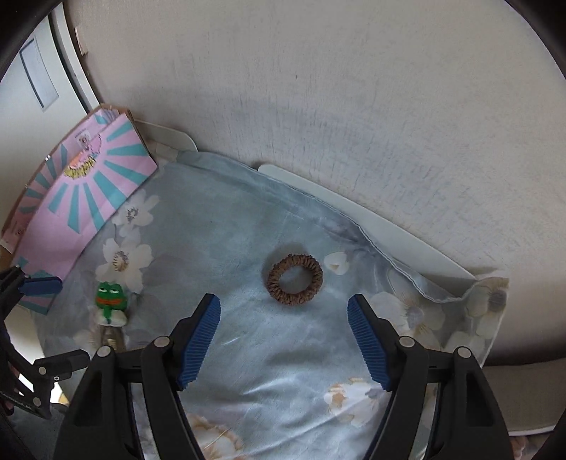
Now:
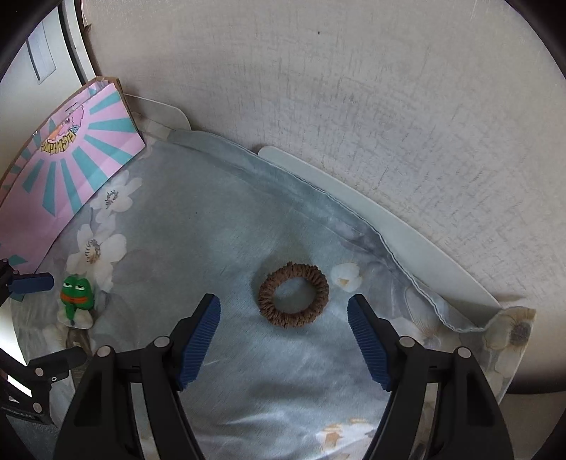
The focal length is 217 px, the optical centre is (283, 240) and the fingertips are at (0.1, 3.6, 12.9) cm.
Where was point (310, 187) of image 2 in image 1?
[302, 194]
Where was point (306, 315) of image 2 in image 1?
[306, 293]
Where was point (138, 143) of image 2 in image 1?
[150, 164]
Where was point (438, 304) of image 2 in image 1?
[416, 279]
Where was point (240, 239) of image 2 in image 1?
[249, 240]
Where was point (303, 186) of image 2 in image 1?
[296, 194]
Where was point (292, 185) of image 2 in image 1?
[287, 194]
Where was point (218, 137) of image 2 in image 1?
[222, 157]
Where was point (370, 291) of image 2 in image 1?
[356, 272]
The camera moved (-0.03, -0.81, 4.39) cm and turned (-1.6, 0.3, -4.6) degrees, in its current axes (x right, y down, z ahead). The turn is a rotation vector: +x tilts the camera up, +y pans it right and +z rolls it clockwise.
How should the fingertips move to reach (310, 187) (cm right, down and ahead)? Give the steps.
In image 1: (302, 194)
Lens distortion: small
Corrected for the turn = (302, 194) rotated by (1.6, -0.3, 4.6) degrees = (305, 189)
Shift in x = 305 - 310 = -5 px, too small to triangulate
Depth by eye ≈ 17.7 cm
Right of the camera ≈ 2.3 cm
Down from the camera ≈ -4.5 cm
Offset = (right, down, depth) - fingertips = (2.3, -4.5, 17.7) - (0.1, 3.6, 12.9) = (2.2, -8.1, 4.8) cm
Between the fingers? no
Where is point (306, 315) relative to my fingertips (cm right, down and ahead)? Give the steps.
In image 1: (306, 293)
Lens distortion: small
Corrected for the turn = (306, 293) rotated by (1.6, -0.3, 4.6) degrees = (301, 288)
Shift in y = 288 - 315 = -27 px
Pixels from centre = 288 - 240 = 48 px
Depth = (focal length × move down - pixels from centre × move ahead) / shift = (217 × (-0.81) - 48 × 4.39) / (-27) = (-175.77 - 210.72) / (-27) = -386.49 / (-27) = 14.3 cm
Right of the camera ≈ 1.6 cm
Down from the camera ≈ 5.2 cm
Offset = (right, down, depth) - fingertips = (1.6, 5.2, 14.3) - (0.1, 3.6, 12.9) = (1.5, 1.6, 1.4) cm
Between the fingers? no
